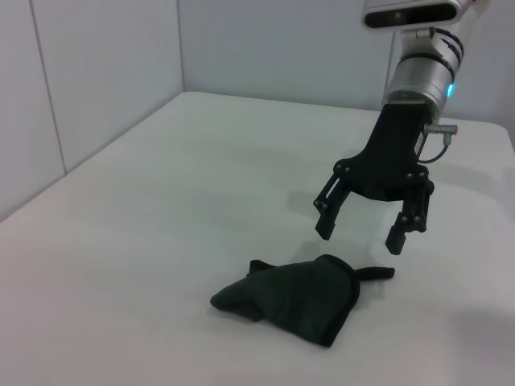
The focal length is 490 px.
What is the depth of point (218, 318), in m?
0.45
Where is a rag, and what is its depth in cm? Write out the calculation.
Location: (294, 297)
Edge pixels: (292, 333), (307, 261)
Span in the image = √((307 - 292)² + (333 - 261)²) = 74 px
Physical span ≈ 7.2 cm
Distance from the camera = focal length × physical span / span in the image = 490 × 7.2 / 74 = 47.7 cm
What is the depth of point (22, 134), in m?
0.58
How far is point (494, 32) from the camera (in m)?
0.79
